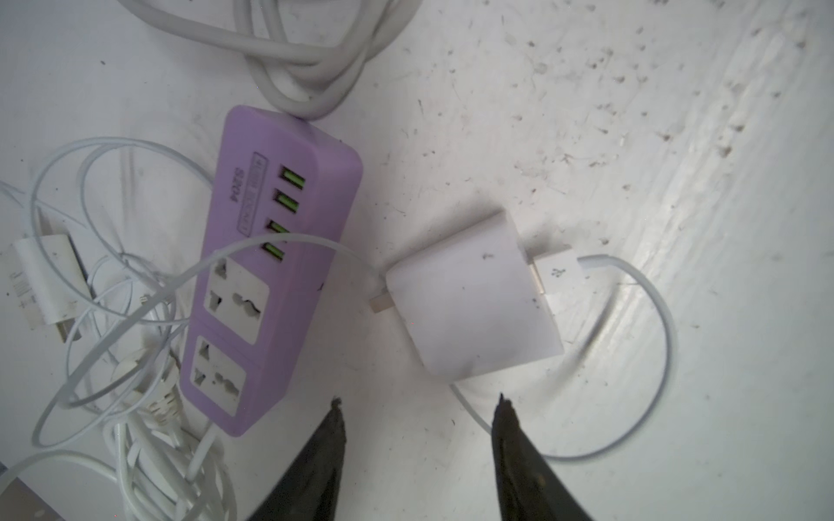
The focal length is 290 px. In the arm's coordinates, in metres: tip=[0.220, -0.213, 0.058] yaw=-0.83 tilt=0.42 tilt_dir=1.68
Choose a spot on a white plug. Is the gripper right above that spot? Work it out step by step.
White plug: at (474, 302)
Spot straight below the gripper: (432, 378)
Error right in the picture ≈ 0.015 m
Error up in the picture ≈ 0.031 m
Picture right, in the arm's axes = (cos(yaw), sin(yaw)) = (cos(-0.83), sin(-0.83)) = (0.675, -0.738)
Picture up, in the arm's axes = (-sin(yaw), cos(yaw)) = (0.738, 0.675)
Move = error right × picture right + error up × picture up = 0.015 × (0.675, -0.738) + 0.031 × (0.738, 0.675) = (0.033, 0.010) m
New position = tip + move = (0.220, -0.213) + (0.033, 0.010) = (0.253, -0.203) m
Distance to move = √(0.033² + 0.010²) = 0.034 m
Lined up (within 0.02 m)? 0.034 ≥ 0.02, so no
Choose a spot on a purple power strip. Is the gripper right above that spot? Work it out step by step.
Purple power strip: at (270, 279)
Spot straight below the gripper: (432, 378)
Error right in the picture ≈ -0.074 m
Error up in the picture ≈ 0.032 m
Picture right, in the arm's axes = (cos(yaw), sin(yaw)) = (cos(-0.83), sin(-0.83)) = (0.675, -0.738)
Picture up, in the arm's axes = (-sin(yaw), cos(yaw)) = (0.738, 0.675)
Move = error right × picture right + error up × picture up = -0.074 × (0.675, -0.738) + 0.032 × (0.738, 0.675) = (-0.026, 0.076) m
New position = tip + move = (0.220, -0.213) + (-0.026, 0.076) = (0.194, -0.137) m
Distance to move = √((-0.026)² + 0.076²) = 0.080 m
Lined up (within 0.02 m)? 0.080 ≥ 0.02, so no
